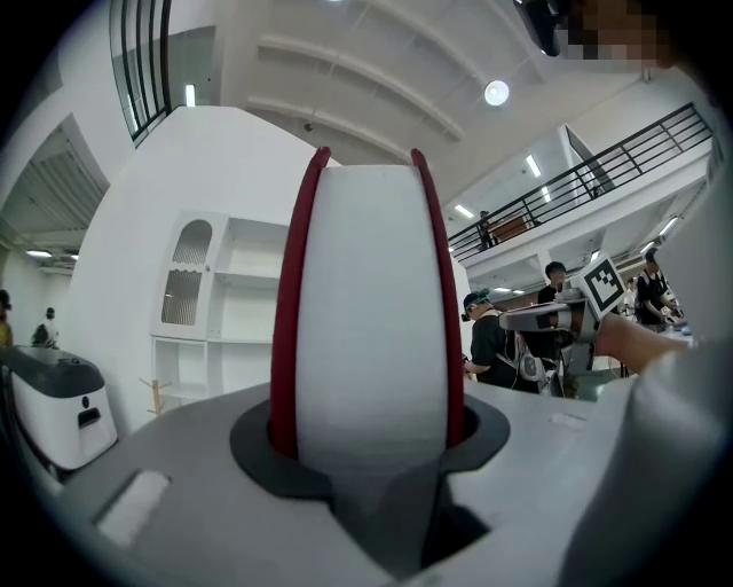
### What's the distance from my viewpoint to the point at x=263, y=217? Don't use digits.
One hundred three centimetres

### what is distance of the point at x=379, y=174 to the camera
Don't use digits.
Nine centimetres

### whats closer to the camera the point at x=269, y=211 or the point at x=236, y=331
The point at x=236, y=331

